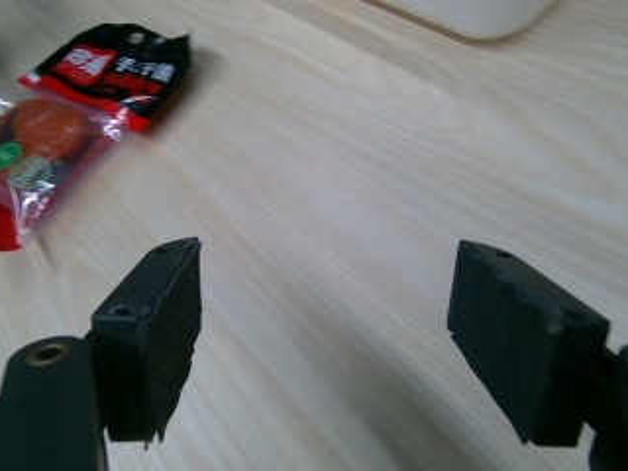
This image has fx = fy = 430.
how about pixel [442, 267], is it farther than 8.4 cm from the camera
Yes
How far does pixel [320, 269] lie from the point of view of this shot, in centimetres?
About 16.7 cm
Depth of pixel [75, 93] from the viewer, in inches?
About 9.1 in
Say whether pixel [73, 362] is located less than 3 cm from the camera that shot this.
No
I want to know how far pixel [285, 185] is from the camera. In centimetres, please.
About 19.0 cm
